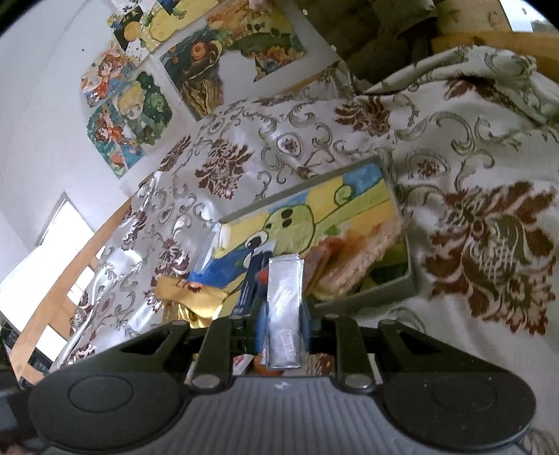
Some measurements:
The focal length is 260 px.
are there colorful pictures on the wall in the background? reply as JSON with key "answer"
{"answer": "yes"}
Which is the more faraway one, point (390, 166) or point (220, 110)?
Point (220, 110).
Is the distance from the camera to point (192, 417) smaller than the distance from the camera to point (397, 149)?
Yes.
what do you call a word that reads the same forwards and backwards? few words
A palindrome
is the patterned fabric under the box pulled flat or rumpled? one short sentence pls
It's rumpled, with visible folds and creases.
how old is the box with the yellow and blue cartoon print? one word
Unknown
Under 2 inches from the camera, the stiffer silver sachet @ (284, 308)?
No.
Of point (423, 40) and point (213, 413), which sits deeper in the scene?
Point (423, 40).
